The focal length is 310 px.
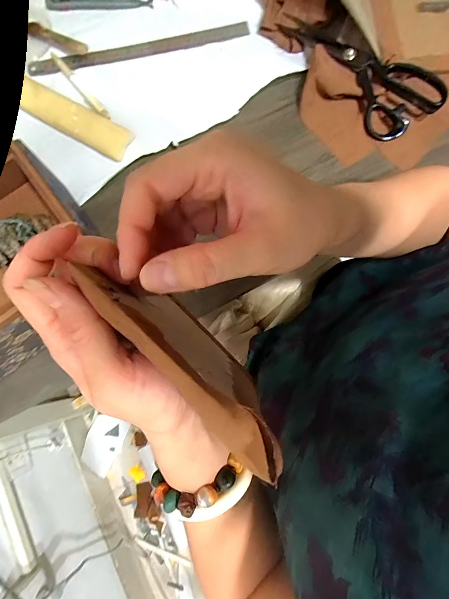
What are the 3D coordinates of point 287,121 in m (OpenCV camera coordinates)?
(0.089, -0.249, 0.432)

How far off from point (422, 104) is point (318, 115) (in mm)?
130

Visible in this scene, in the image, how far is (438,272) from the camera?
236 mm

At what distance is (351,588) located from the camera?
0.506ft

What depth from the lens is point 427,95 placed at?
412 millimetres

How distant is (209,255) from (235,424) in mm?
76

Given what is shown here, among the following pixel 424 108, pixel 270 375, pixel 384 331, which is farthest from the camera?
pixel 424 108

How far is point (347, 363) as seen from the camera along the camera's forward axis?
0.253 meters

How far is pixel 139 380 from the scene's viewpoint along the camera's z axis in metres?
0.152

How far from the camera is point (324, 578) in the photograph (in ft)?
0.554

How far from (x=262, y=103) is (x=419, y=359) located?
38.0cm

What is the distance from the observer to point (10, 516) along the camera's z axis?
0.629 m

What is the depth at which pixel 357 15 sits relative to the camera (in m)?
0.397

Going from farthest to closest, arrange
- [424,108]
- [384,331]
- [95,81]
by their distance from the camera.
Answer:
1. [95,81]
2. [424,108]
3. [384,331]

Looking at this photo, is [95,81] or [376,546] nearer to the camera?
[376,546]

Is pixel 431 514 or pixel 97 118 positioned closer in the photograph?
pixel 431 514

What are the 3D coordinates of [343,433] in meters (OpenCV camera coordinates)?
(0.082, 0.093, 0.214)

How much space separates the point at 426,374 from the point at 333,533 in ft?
0.376

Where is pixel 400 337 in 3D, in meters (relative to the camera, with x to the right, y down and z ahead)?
(0.133, 0.028, 0.234)

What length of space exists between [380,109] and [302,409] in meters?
0.395

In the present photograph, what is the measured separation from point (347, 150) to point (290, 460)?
38.7 centimetres

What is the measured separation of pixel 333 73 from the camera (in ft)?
1.363

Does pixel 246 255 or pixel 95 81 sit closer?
pixel 246 255
